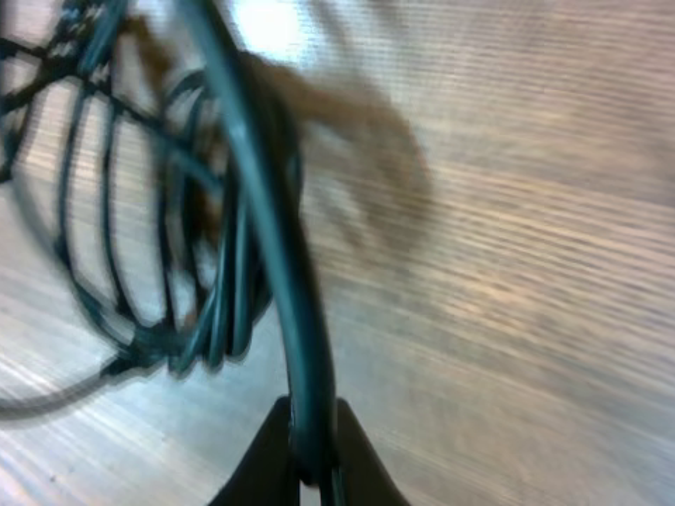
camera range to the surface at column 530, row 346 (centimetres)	15.3
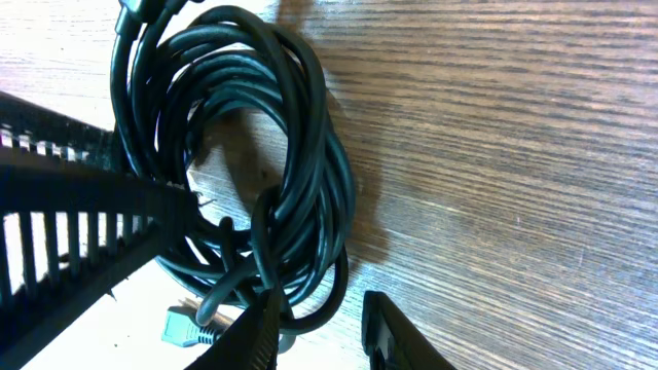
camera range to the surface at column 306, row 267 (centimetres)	12.7
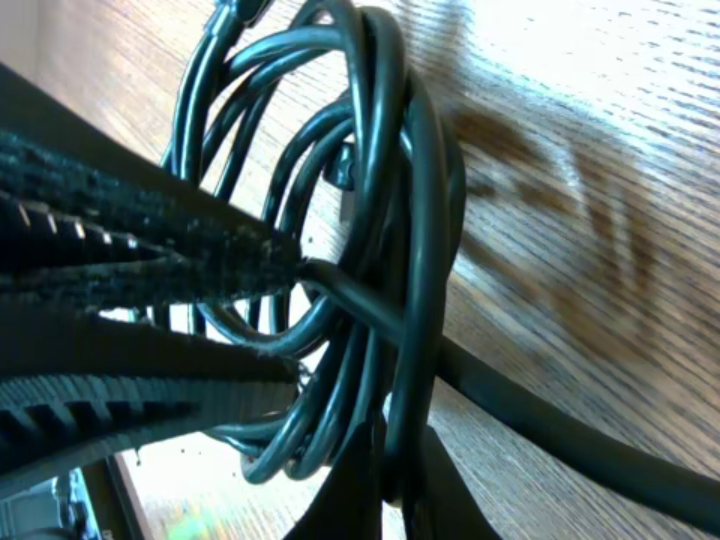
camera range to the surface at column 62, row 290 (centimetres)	9.6
